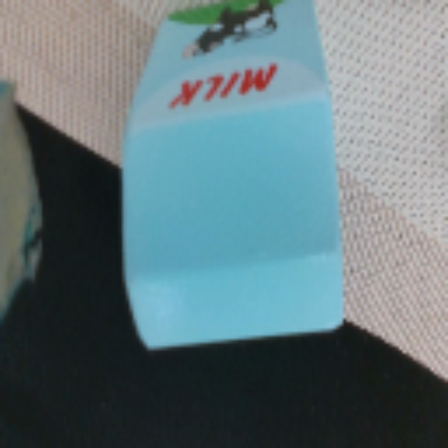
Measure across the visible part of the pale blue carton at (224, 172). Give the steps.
Physical size ≈ 4.3 cm
Edge pixels: (125, 179), (335, 166)
Apparent size = sqrt((335 - 125)^2 + (179 - 166)^2) = 210 px
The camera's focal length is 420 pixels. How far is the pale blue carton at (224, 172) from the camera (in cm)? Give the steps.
Depth = focal length * physical size / apparent size = 420 * 4.3 / 210 = 8.6 cm
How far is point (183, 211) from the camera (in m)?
0.086
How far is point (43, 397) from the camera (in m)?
0.186
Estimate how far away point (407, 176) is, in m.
0.150
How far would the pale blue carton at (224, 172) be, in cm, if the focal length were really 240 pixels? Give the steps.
Depth = focal length * physical size / apparent size = 240 * 4.3 / 210 = 4.9 cm
